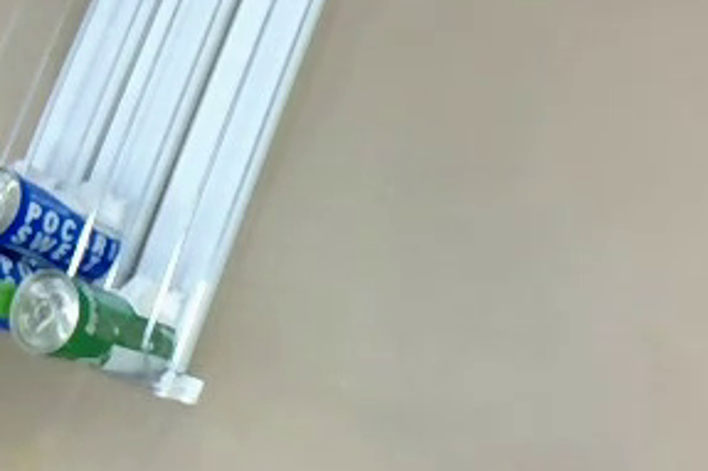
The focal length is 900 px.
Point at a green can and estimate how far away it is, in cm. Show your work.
Position in the image: (70, 319)
Endpoints: (79, 360), (106, 292)
Apparent size = sqrt((106 - 79)^2 + (360 - 292)^2) = 73 px
Actual size: about 4.7 cm
Distance from the camera = focal length * actual size / apparent size = 900 * 4.7 / 73 = 57.9 cm
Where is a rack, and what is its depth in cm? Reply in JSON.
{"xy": [154, 131], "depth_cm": 69.9}
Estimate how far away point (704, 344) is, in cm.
52.3
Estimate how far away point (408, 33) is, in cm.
64.3
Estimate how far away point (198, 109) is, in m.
0.69
